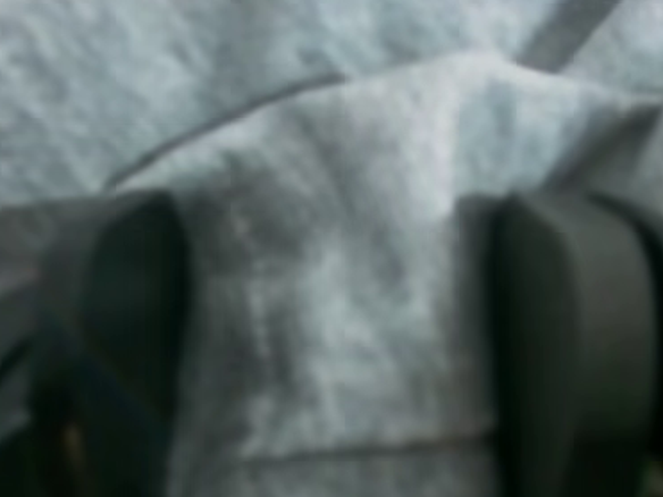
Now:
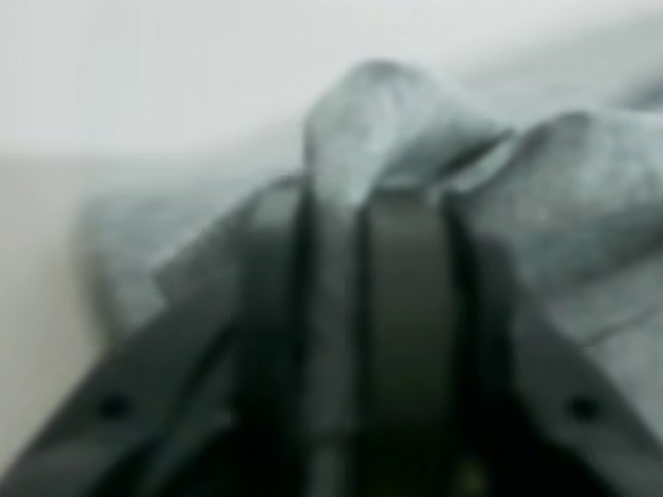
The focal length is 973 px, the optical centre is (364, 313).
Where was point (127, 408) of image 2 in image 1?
on the gripper
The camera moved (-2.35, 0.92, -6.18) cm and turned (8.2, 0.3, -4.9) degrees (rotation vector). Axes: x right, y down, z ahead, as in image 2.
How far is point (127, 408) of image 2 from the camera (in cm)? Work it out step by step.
Match in image 1: it moves with the camera, so can't triangulate
Depth ≈ 8.7 cm
